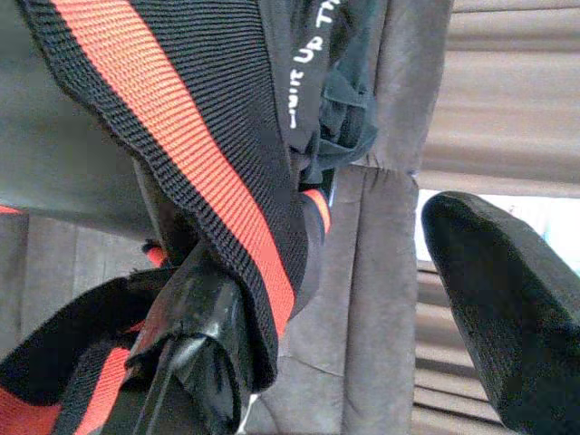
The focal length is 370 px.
> What's the z-distance of the red-and-black ribbed hem near <199, 172> from the camera? Answer in a sentence.
Along the camera's viewing axis, the red-and-black ribbed hem near <199, 172> is 7.0cm out.
> Please give distance of the surface at <314, 74> from the red-and-black ribbed hem near <199, 172>. Answer in a sentence.
The segment joining the surface at <314, 74> and the red-and-black ribbed hem near <199, 172> has a length of 15.6cm.
> Camera distance of the surface at <482, 138>? Answer in a sentence.
The surface at <482, 138> appears at a camera distance of 103.4cm.
> How far off is the surface at <314, 74> from whoever took this picture? Answer in a sentence.
The surface at <314, 74> has a depth from the camera of 20.6cm.
> How far from the camera would you say the surface at <458, 268> is? Answer in a sentence.
From the viewpoint of this photo, the surface at <458, 268> is 8.4cm away.
> Relative to the camera, is the surface at <480, 270> farther off than the surface at <313, 17>? (Y/N)
N
> quick check: the surface at <36, 294> or the surface at <322, 352> closer to cam? Answer in a sentence.
Of the two, the surface at <36, 294> and the surface at <322, 352>, the one nearest the camera is the surface at <36, 294>.
